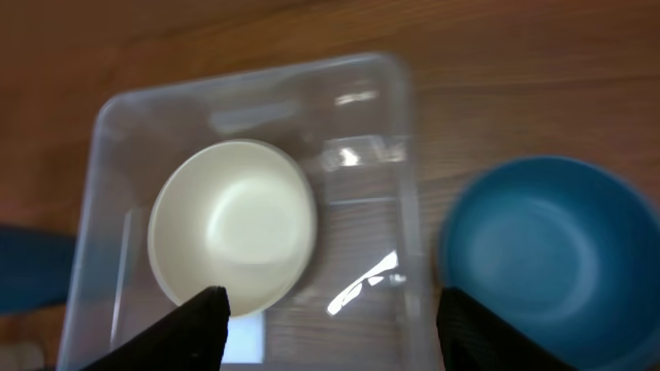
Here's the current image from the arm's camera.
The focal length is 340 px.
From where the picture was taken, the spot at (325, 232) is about three hundred sixty-four millimetres away.
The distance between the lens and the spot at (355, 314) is three hundred thirty-six millimetres.
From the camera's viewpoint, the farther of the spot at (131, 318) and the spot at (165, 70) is the spot at (165, 70).
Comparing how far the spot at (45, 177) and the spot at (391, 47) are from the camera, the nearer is the spot at (391, 47).
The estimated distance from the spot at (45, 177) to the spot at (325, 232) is four hundred twenty-one millimetres.
